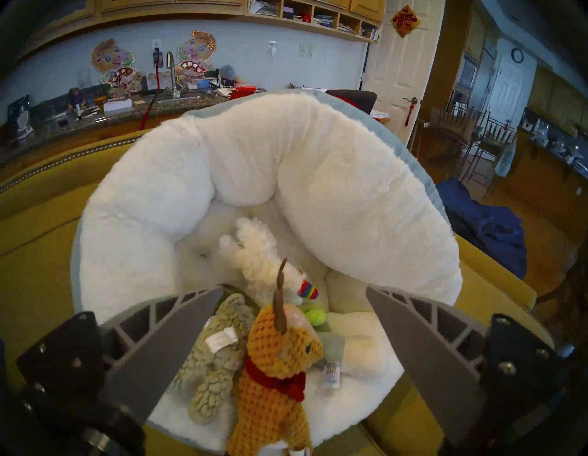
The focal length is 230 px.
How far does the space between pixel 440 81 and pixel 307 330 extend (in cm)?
364.8

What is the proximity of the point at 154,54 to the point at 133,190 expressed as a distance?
165.6cm

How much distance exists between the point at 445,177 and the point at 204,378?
3.648m

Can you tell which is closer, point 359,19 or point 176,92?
point 176,92

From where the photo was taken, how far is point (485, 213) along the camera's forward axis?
7.036 ft

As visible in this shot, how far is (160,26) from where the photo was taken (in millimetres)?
1106

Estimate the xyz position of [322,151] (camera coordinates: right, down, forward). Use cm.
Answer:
(3.3, -8.7, 24.9)

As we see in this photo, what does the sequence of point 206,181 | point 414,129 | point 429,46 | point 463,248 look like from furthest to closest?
point 414,129, point 429,46, point 463,248, point 206,181

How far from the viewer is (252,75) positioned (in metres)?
1.665

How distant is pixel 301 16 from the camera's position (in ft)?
4.502

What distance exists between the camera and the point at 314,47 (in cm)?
180.0

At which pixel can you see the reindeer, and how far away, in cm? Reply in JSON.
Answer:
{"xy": [274, 362], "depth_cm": 17.9}

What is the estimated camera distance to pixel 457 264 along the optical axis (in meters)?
0.308

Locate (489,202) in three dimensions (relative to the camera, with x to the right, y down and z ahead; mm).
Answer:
(2561, -354, 2582)

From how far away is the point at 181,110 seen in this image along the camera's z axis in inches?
39.94

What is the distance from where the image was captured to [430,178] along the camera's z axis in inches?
11.05

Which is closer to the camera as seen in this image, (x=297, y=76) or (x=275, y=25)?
(x=275, y=25)

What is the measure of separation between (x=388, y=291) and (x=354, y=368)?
202mm

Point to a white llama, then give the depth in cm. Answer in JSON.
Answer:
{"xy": [258, 252], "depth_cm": 31.6}
